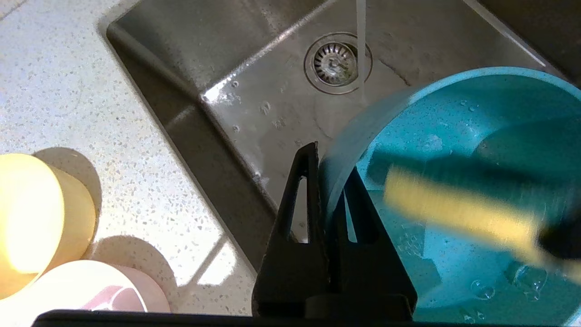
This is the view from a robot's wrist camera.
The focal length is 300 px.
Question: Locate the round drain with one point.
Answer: x=337, y=62

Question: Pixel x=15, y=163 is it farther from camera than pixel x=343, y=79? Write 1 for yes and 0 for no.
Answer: 0

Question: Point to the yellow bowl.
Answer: x=34, y=218

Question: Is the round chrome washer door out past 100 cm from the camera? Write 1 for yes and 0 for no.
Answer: No round chrome washer door in view, so I can't say.

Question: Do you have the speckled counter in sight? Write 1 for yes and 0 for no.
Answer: 1

